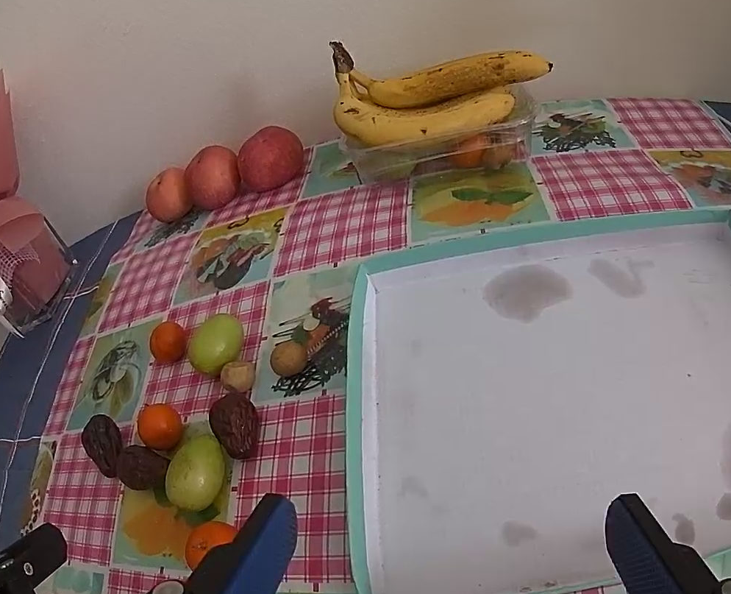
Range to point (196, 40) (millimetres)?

477 mm.

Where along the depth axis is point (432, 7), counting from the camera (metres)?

0.439 m.

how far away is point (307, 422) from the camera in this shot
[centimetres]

29.0 cm.

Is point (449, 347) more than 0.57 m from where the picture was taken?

Nope.

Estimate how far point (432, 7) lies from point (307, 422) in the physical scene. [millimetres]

453 mm.

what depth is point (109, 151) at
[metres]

0.583 m.

